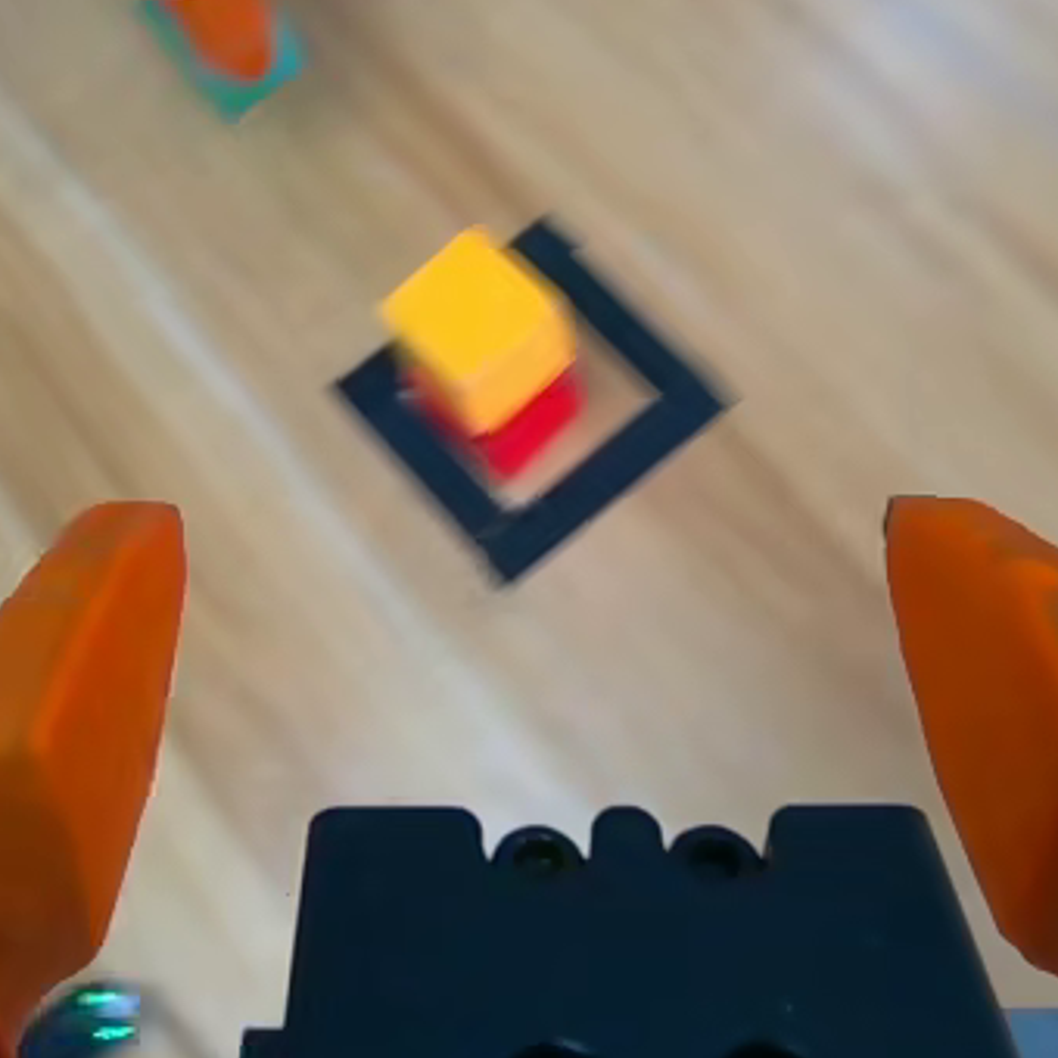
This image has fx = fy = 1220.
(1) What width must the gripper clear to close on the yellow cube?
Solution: About 4.4 cm.
